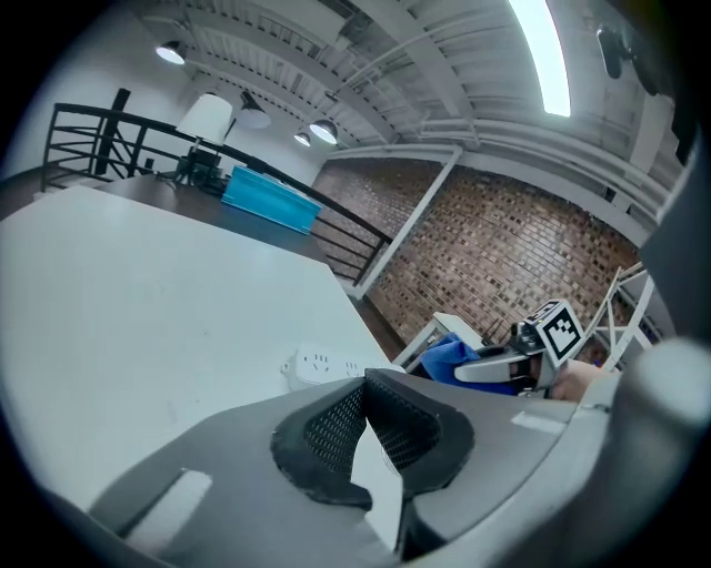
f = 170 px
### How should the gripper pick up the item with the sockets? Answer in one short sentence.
Grip it gently across its narrow sides and keep the fingers out of the sockets.

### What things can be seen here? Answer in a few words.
Power strip, blue cloth, turquoise box, lamp, tables, railing, another gripper

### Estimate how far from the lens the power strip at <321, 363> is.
The depth is 17.8 cm.

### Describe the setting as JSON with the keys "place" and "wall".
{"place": "indoor room with a white ceiling", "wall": "brick"}

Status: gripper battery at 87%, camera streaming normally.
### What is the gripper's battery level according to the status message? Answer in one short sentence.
The gripper's battery is at 87%.

